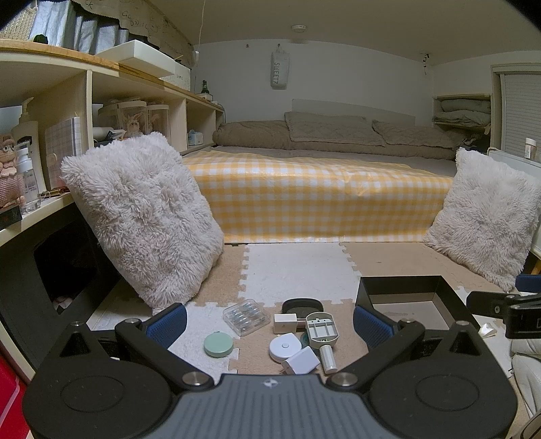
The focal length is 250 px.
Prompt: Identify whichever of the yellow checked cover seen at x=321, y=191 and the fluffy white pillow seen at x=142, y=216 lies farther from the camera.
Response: the yellow checked cover

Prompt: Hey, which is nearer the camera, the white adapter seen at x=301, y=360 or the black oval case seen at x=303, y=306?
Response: the white adapter

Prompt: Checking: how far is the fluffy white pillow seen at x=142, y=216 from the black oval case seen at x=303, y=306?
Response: 34.6cm

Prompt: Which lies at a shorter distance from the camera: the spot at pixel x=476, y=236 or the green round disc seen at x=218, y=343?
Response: the green round disc seen at x=218, y=343

